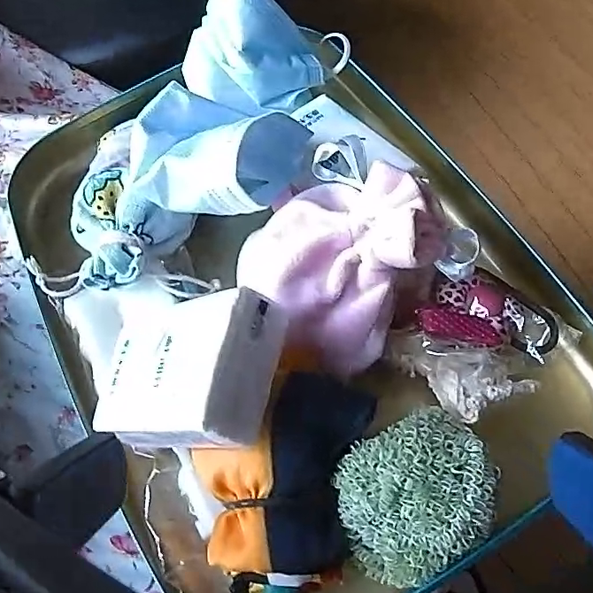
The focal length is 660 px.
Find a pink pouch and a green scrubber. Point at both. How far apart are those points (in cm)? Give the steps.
Pink pouch: pixel (334, 255), depth ≈ 23.3 cm
Green scrubber: pixel (417, 487), depth ≈ 20.7 cm
Difference across the image ≈ 8.1 cm
Depth difference = 23.3 − 20.7 = 2.6 cm
Distance = √(difference across the image² + depth difference²) = √(8.1² + 2.6²) = 8.5 cm
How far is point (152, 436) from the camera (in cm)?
21.1
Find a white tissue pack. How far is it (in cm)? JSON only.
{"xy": [191, 371], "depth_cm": 19.9}
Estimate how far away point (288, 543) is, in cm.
20.3
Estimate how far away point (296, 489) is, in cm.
21.3
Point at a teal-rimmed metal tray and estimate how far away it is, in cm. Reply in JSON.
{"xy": [580, 379], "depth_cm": 25.9}
